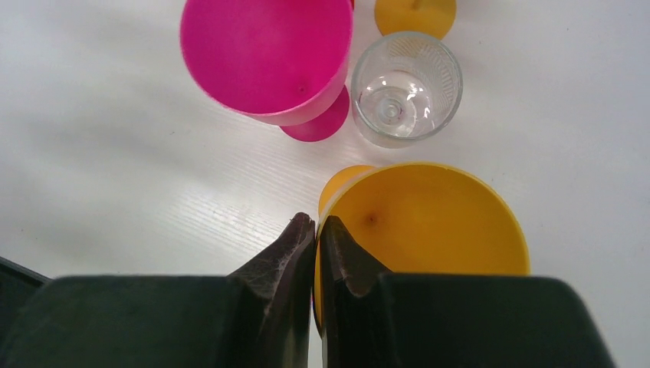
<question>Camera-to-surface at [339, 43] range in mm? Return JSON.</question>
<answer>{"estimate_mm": 181}</answer>
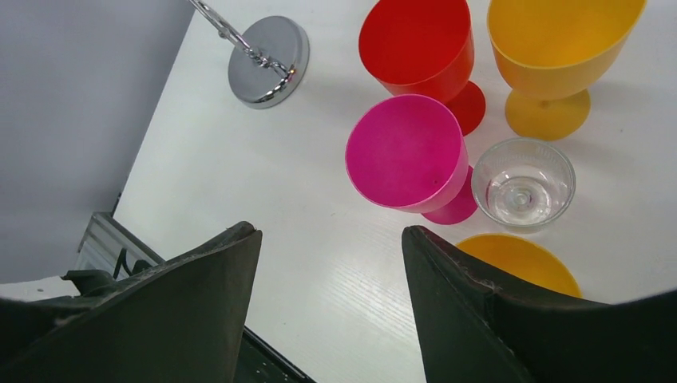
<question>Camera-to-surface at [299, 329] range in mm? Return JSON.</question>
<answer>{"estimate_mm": 442}</answer>
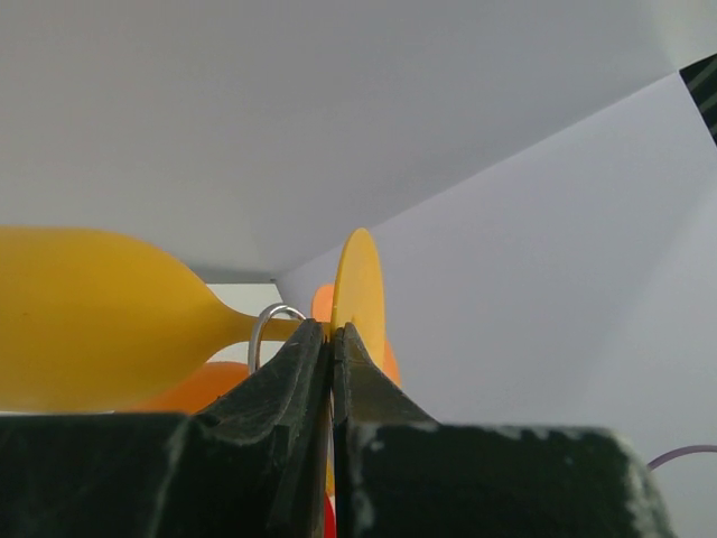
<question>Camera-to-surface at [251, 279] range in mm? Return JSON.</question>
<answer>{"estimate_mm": 1045}</answer>
